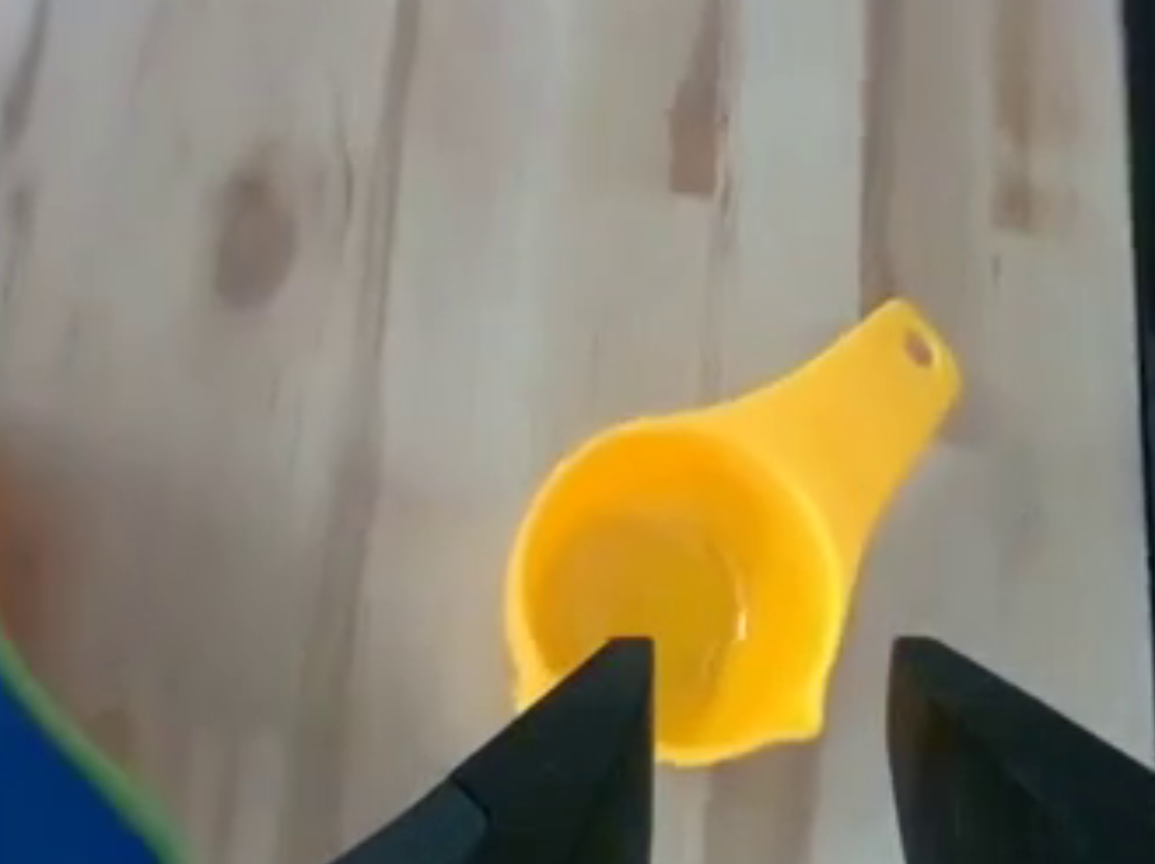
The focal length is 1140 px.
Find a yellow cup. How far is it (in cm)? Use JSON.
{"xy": [684, 585], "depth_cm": 27.1}
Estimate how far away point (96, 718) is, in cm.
23.2
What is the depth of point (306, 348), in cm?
26.3
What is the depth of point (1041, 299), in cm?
34.0
